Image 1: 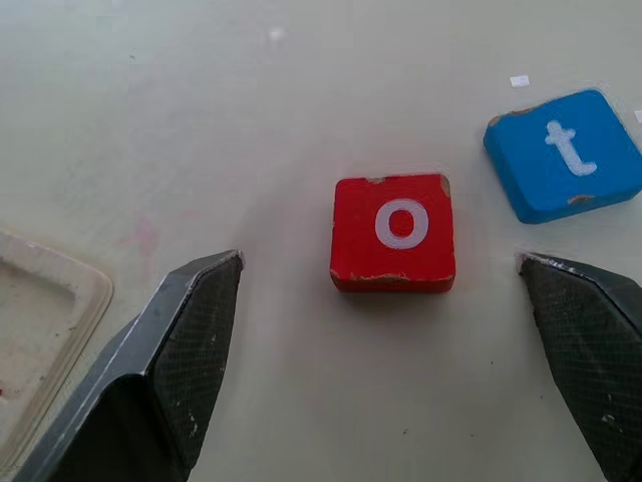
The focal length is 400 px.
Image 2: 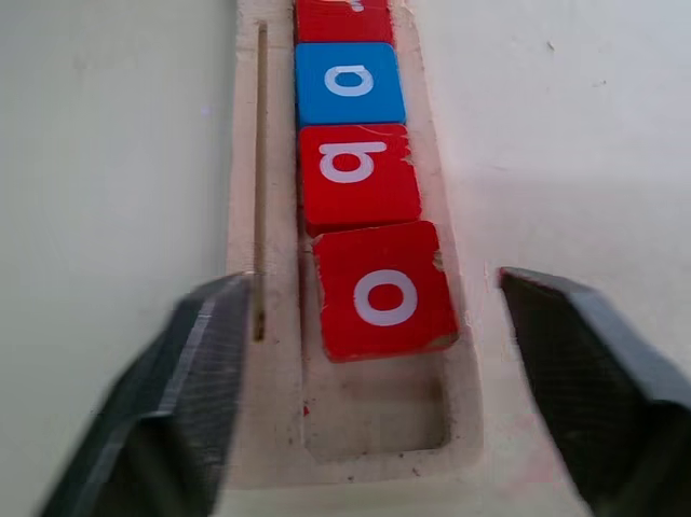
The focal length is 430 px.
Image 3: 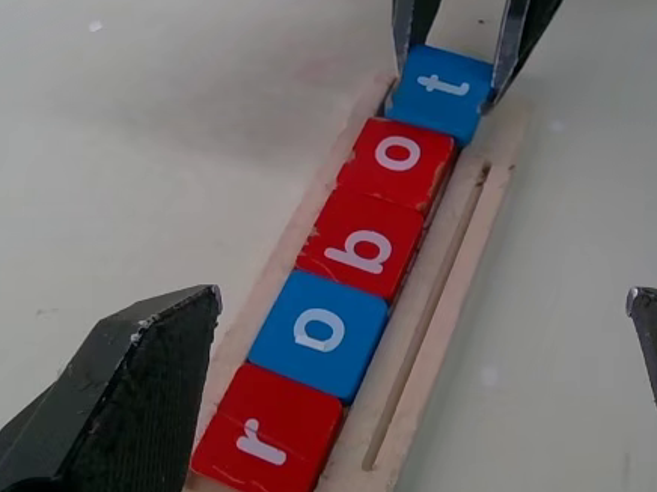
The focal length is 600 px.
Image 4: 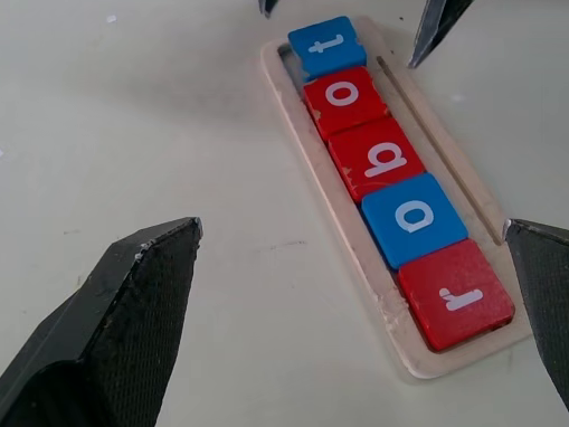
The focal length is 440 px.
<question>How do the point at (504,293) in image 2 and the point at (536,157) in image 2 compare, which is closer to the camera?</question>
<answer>point at (504,293) in image 2</answer>
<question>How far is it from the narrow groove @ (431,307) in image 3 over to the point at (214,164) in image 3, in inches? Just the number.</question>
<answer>3.7</answer>
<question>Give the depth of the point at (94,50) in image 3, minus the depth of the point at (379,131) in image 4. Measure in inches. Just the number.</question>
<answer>2.8</answer>
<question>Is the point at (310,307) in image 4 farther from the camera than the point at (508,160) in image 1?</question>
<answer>yes</answer>
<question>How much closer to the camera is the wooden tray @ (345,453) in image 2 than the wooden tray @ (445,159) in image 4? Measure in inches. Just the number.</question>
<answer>3.5</answer>
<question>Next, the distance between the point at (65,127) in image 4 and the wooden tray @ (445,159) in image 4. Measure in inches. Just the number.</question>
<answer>6.9</answer>
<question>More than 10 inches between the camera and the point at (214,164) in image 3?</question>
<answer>no</answer>
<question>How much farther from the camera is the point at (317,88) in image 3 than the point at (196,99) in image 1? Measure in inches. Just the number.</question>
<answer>3.4</answer>
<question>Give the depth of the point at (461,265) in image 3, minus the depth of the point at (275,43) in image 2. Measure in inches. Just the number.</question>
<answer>1.6</answer>
